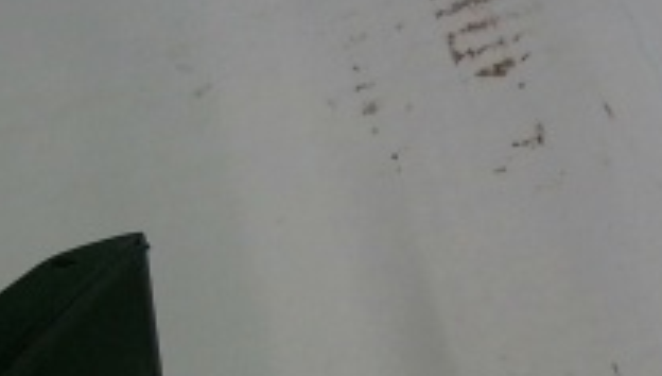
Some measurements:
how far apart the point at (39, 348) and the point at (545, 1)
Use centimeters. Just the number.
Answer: 26.5
